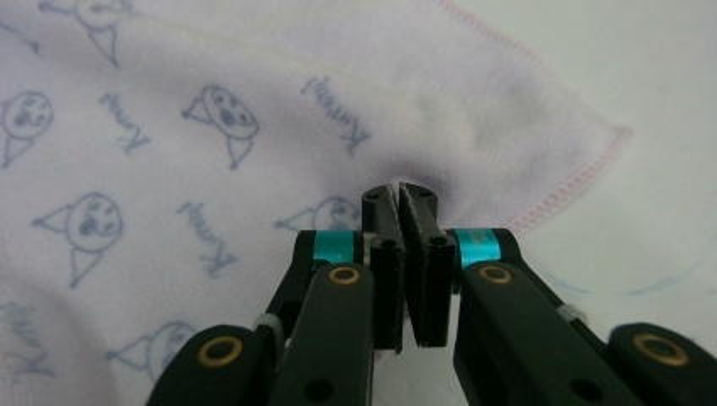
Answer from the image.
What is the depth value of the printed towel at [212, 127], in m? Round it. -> 0.12 m from the camera.
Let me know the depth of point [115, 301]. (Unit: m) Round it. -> Somewhere near 0.10 m.
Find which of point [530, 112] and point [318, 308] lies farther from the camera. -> Looks like point [530, 112].
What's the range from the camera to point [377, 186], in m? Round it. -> Its depth is about 0.11 m.
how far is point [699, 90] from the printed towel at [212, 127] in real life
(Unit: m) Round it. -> Straight line: 0.17 m.
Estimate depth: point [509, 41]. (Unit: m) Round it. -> About 0.13 m from the camera.
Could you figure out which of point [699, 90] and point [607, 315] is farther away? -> Point [699, 90], it's more distant.
